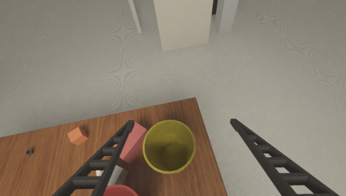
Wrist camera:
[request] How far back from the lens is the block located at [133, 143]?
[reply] 11.1 inches
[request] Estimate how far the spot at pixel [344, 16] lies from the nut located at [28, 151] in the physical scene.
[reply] 102.1 inches
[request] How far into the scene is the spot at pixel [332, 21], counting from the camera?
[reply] 60.7 inches
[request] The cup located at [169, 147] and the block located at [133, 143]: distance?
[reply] 2.9 inches
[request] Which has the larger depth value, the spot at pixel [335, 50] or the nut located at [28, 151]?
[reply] the spot at pixel [335, 50]
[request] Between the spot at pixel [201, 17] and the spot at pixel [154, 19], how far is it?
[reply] 31.3 inches
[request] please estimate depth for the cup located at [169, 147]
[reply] 12.2 inches
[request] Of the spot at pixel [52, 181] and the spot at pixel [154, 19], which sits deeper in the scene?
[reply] the spot at pixel [154, 19]
